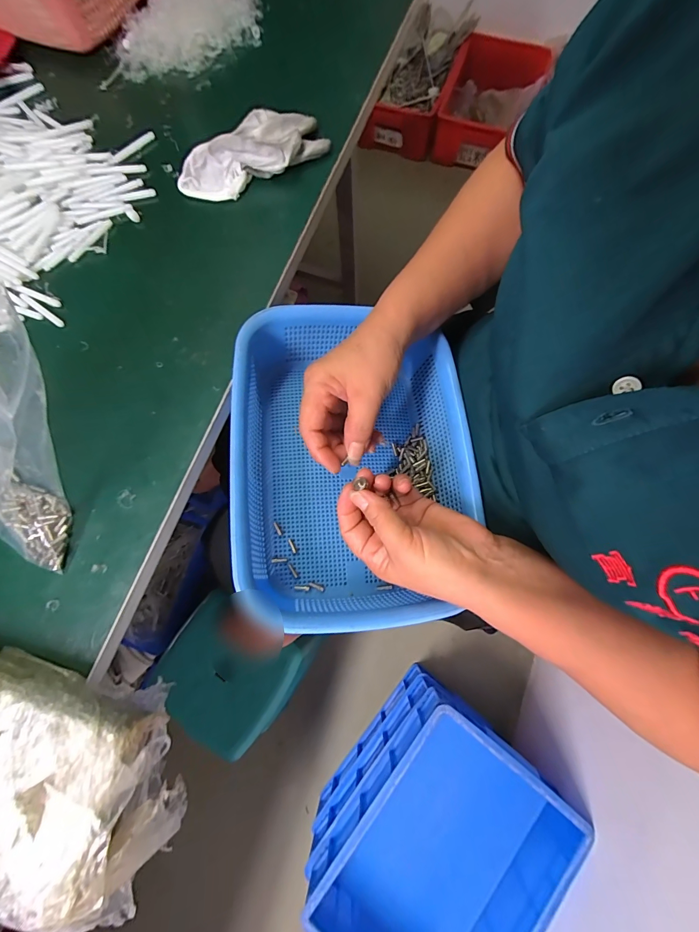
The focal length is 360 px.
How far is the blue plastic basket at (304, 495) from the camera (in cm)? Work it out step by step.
Edges: (355, 305), (355, 632)
True size ~ 31.1 cm
Apparent size = 632 - 305 = 327 px
Distance from the camera = focal length * true size / apparent size = 360 * 31.1 / 327 = 34.2 cm
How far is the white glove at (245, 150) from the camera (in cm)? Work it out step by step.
Edges: (178, 189), (315, 118)
True size ~ 15.9 cm
Apparent size = sqrt((315 - 178)**2 + (189 - 118)**2) = 154 px
Distance from the camera = focal length * true size / apparent size = 360 * 15.9 / 154 = 37.2 cm
